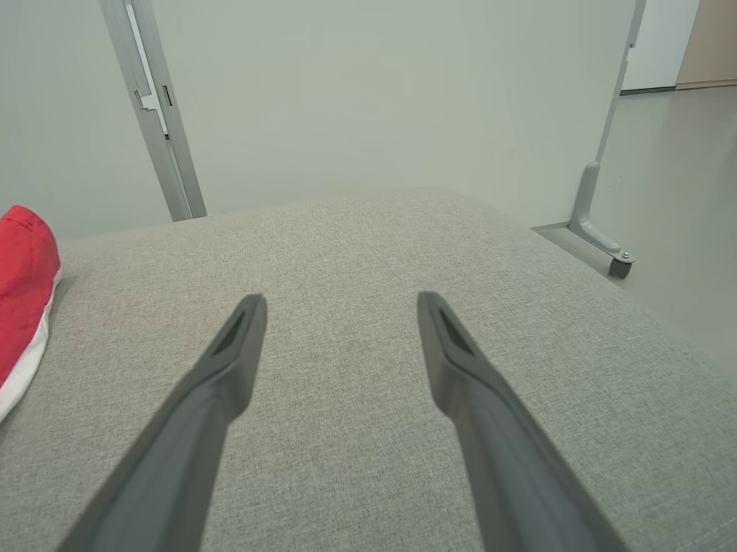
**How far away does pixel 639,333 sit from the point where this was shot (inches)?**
Looks like 11.7 inches.

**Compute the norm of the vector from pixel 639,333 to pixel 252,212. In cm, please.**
approx 41.8 centimetres

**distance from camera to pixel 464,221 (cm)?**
About 45.2 centimetres.

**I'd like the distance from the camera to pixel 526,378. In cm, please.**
Close to 25.5 centimetres.

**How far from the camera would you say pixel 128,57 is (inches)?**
23.6 inches or so.

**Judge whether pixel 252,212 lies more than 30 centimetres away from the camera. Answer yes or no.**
Yes

